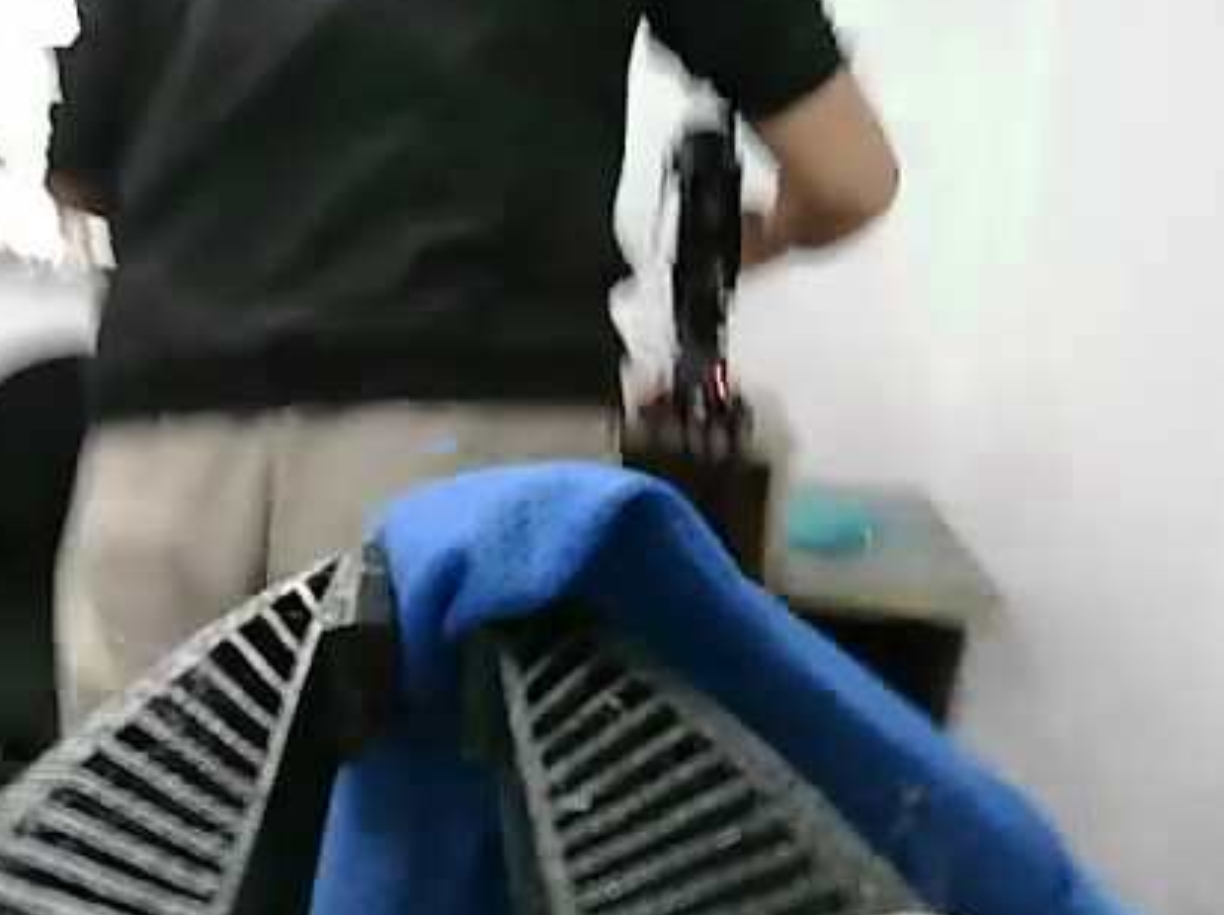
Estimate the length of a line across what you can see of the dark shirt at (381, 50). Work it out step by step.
Physical size ≈ 51.2 cm
Edge pixels: (63, 61), (833, 36)
Size in pixels = √((833 - 63)² + (61 - 36)²) = 770 px
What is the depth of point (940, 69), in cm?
171.6
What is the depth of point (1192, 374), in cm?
160.7
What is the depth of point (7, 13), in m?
2.007
